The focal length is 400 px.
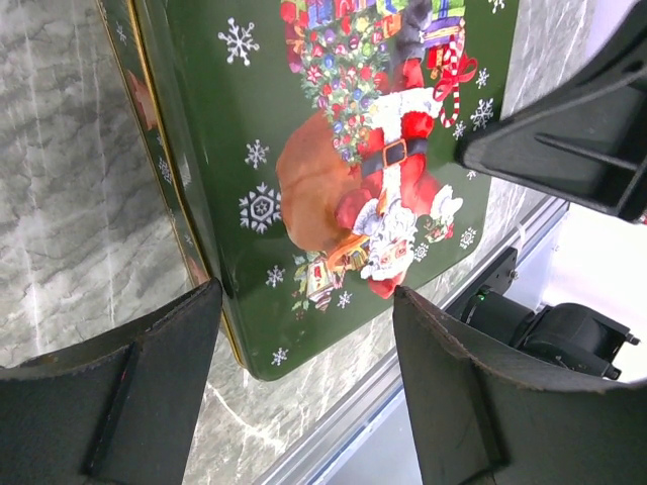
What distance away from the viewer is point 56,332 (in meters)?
0.17

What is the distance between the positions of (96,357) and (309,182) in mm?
94

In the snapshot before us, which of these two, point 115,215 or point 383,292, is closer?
point 115,215

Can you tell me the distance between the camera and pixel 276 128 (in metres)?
0.13

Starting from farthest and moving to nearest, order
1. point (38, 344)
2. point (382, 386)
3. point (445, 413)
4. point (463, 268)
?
point (463, 268) > point (382, 386) > point (38, 344) > point (445, 413)

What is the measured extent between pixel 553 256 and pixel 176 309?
0.72 m

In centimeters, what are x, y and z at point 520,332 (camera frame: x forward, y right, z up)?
(41.8, 21.1, -9.3)

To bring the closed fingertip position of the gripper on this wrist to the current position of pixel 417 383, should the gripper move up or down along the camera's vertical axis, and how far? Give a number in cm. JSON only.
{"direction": "down", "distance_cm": 2.2}

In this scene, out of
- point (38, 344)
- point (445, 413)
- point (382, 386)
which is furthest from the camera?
point (382, 386)

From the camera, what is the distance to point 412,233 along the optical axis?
0.671 ft

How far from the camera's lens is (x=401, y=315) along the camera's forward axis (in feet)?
0.44

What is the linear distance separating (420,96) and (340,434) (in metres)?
0.33

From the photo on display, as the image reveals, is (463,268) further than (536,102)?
Yes

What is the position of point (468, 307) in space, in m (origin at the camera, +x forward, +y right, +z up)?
(0.459, 0.170, -0.073)

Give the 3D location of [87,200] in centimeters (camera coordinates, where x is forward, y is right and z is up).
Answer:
(15.5, -9.3, 1.8)

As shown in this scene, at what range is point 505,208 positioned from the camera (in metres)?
0.46

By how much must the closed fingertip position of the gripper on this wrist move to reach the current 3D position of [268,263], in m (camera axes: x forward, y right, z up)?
(0.004, -0.015, 0.011)

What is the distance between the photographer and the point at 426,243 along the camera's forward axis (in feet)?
0.71

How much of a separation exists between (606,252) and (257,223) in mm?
676

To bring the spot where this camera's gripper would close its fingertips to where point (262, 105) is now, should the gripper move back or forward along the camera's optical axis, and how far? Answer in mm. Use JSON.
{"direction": "back", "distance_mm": 25}

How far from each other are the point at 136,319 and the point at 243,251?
0.05 meters

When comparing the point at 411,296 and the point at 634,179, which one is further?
the point at 634,179

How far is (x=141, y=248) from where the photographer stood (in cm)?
17.7

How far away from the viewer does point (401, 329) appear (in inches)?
5.28

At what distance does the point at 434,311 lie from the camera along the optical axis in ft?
0.37

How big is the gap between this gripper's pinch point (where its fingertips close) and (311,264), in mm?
21

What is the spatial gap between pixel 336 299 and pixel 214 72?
112 mm
